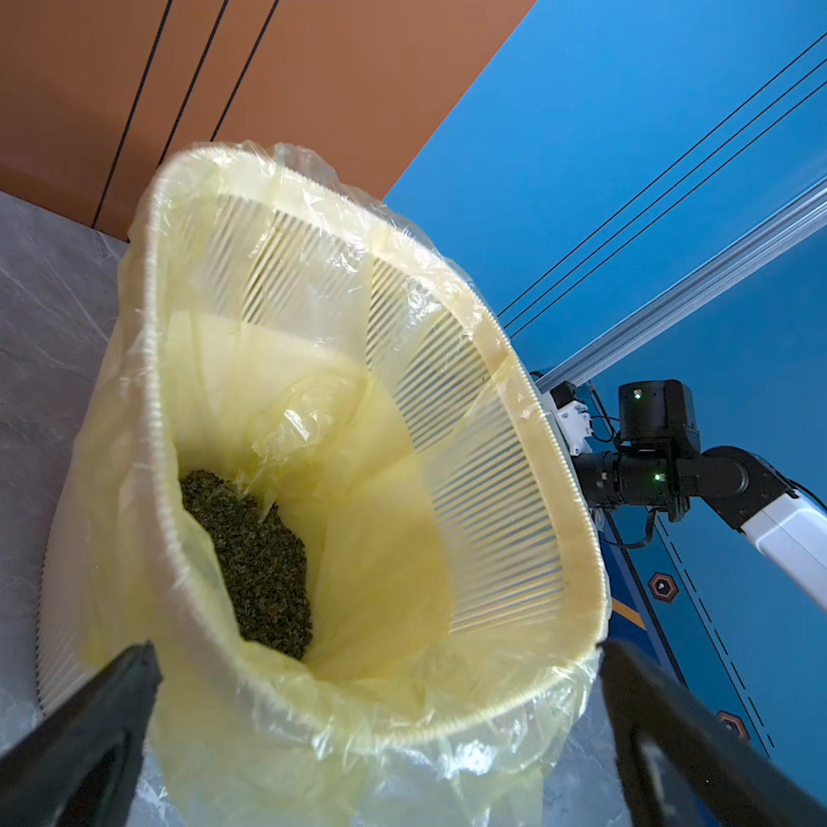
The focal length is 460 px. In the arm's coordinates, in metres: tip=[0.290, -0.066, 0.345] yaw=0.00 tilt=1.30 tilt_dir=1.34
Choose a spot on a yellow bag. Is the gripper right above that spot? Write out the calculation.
Yellow bag: at (312, 366)
Where the gripper would land: (305, 698)
Error right in the image: about 0.045 m
Error up in the image: about 0.236 m
Image right, in the arm's axes = (cos(yaw), sin(yaw)) = (cos(0.00), sin(0.00)) = (1.000, 0.000)
Image up, in the arm's axes = (-sin(yaw), cos(yaw)) = (0.000, 1.000)
Move = error right * image right + error up * image up = 0.045 * (1.000, 0.000) + 0.236 * (0.000, 1.000) = (0.045, 0.236) m
Target = tip + move = (0.290, -0.066) + (0.045, 0.236) = (0.335, 0.170) m
Length of the move = sqrt(0.045^2 + 0.236^2) = 0.240 m
Lined up (within 0.02 m)? 0.240 >= 0.02, so no
